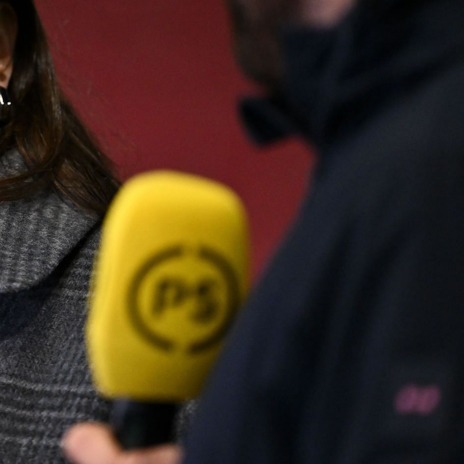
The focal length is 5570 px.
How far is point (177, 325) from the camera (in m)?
2.854
